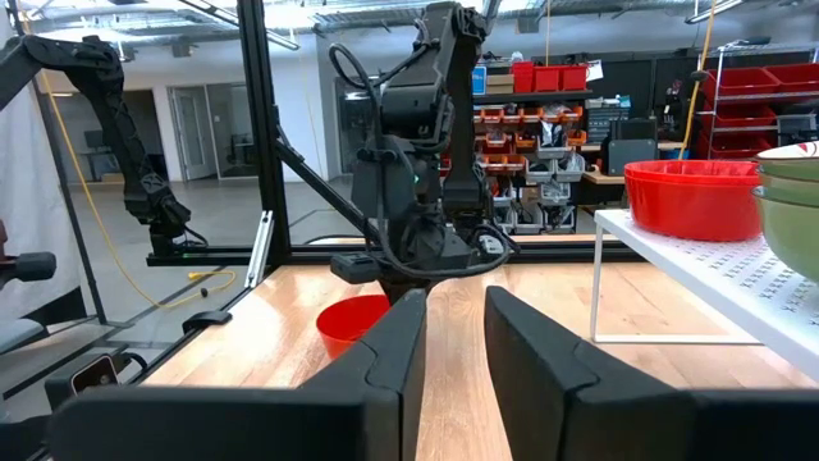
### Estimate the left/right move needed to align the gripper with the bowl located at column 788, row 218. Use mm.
right by 177

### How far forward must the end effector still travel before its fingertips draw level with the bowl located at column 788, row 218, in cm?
9.7

